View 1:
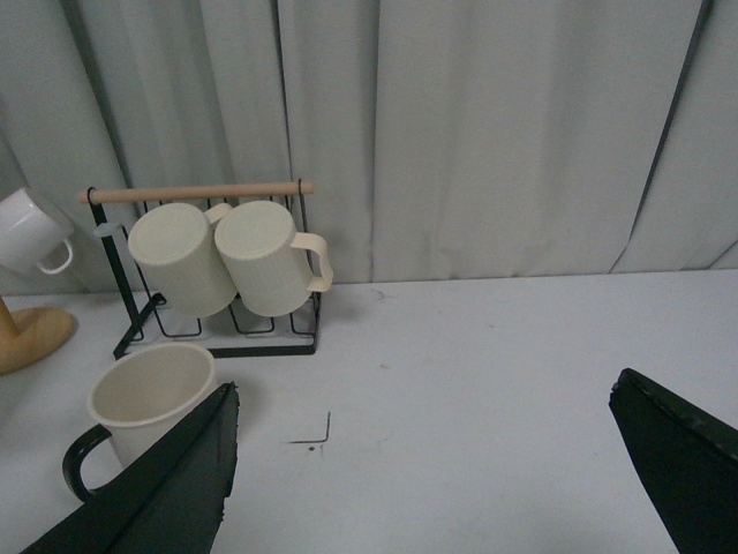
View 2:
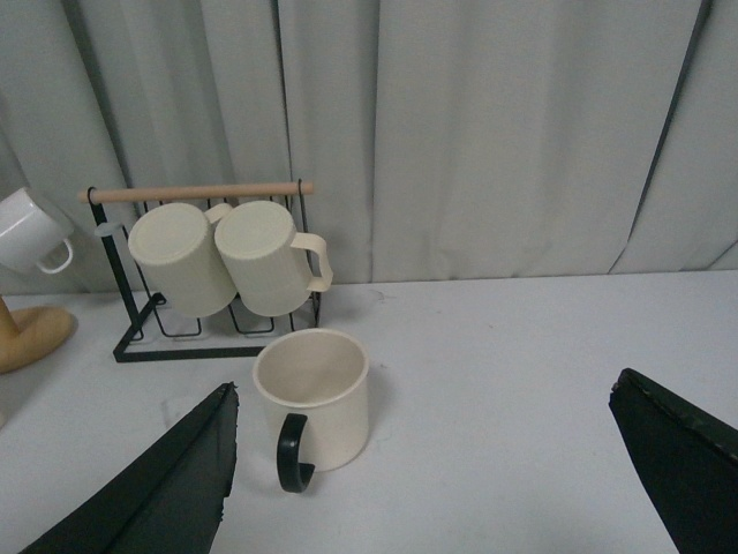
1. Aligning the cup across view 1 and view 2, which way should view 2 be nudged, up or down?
up
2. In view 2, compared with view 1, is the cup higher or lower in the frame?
lower
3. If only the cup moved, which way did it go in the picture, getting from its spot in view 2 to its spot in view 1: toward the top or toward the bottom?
toward the top
